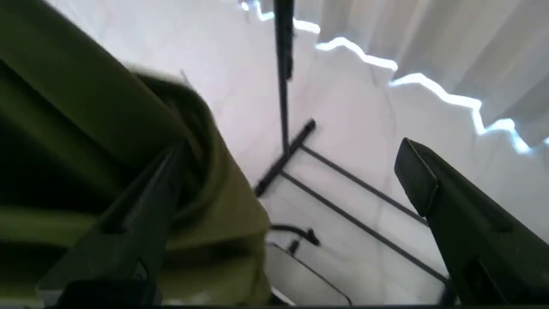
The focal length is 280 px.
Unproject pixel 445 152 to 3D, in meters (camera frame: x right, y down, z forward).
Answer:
(0.698, -0.005, 1.108)

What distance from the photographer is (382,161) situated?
1.107 m

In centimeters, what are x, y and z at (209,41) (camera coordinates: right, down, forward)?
(-33.0, -59.2, 146.4)

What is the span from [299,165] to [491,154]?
76.7 cm

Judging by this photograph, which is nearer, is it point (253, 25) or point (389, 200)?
point (389, 200)

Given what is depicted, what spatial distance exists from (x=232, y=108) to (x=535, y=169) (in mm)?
1244

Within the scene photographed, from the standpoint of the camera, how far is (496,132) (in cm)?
112.8

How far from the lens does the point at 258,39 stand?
144.5 centimetres

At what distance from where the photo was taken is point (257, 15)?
1519 mm

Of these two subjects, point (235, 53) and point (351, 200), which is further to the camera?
point (235, 53)

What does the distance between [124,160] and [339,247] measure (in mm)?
936

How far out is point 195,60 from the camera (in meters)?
1.411

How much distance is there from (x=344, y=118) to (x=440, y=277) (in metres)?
0.686

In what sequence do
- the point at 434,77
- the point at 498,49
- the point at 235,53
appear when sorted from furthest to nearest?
the point at 235,53 > the point at 434,77 > the point at 498,49

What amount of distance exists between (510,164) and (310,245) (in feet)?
2.795

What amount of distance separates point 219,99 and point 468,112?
3.594 feet

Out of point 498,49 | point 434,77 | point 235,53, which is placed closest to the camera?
point 498,49

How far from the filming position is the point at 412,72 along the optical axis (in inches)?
48.89

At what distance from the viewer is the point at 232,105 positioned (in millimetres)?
1268

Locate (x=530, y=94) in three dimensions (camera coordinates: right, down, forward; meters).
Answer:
(0.919, -0.209, 0.974)

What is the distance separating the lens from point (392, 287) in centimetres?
90.4

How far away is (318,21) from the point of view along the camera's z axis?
1.353m
